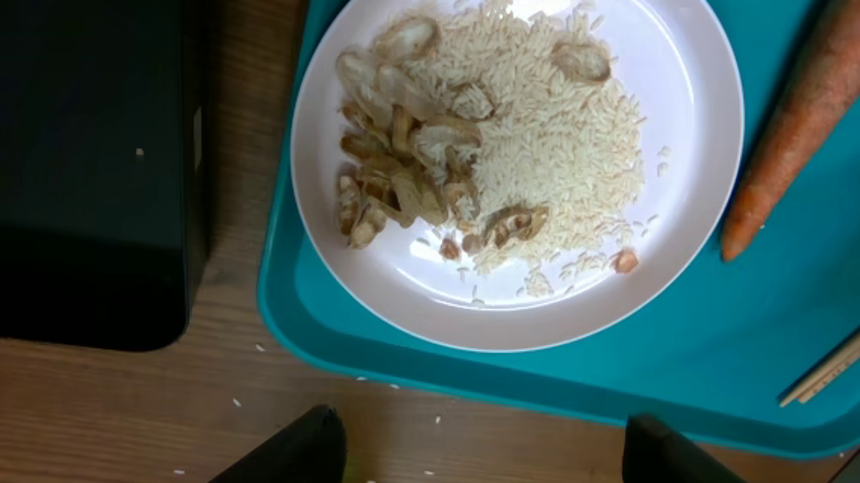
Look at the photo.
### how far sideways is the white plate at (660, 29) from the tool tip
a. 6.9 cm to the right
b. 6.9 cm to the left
a

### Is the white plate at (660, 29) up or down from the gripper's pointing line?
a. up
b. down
a

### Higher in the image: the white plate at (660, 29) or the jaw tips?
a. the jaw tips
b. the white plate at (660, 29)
b

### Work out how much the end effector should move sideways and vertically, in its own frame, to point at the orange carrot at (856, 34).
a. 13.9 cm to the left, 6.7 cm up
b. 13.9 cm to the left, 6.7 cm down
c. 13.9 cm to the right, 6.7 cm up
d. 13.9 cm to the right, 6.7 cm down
c

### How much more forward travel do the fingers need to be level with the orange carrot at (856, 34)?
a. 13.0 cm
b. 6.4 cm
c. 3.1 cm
a

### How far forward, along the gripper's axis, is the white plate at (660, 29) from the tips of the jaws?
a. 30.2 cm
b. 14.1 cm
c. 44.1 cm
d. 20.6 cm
b

